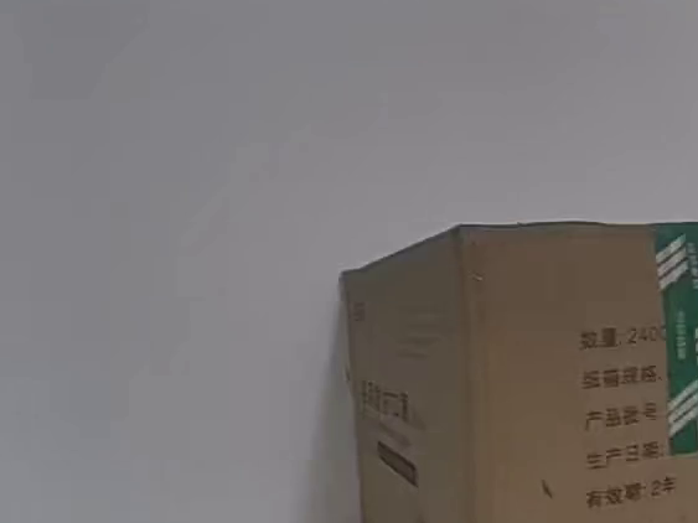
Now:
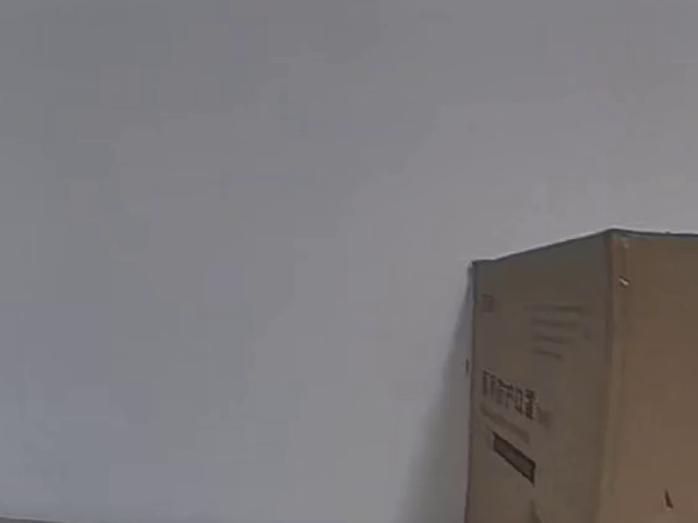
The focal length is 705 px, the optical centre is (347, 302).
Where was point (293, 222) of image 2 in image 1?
[160, 247]
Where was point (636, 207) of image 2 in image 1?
[504, 203]
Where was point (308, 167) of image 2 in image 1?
[171, 191]
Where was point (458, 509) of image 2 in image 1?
[353, 520]
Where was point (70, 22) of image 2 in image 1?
out of view
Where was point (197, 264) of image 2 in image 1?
[68, 297]
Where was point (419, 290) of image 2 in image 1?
[292, 305]
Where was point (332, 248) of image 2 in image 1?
[202, 270]
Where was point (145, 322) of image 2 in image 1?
[22, 361]
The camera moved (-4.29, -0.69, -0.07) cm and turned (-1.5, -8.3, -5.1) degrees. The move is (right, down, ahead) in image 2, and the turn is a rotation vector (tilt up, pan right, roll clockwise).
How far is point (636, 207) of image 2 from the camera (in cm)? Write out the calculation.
Match in image 1: (504, 203)
Lens distortion: too large to triangulate
Estimated depth: about 126.7 cm
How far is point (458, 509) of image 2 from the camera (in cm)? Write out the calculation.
Match in image 1: (353, 520)
Lens distortion: too large to triangulate
Estimated depth: about 124.4 cm
